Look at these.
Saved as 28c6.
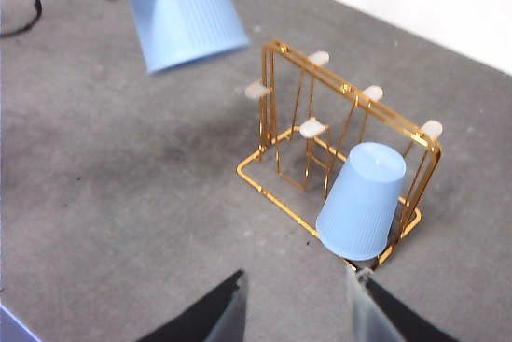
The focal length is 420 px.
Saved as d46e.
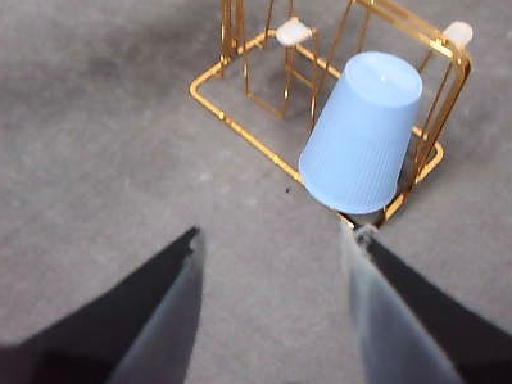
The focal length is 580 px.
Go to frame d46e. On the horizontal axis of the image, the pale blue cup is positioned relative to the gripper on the right.
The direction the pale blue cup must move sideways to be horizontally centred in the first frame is left.
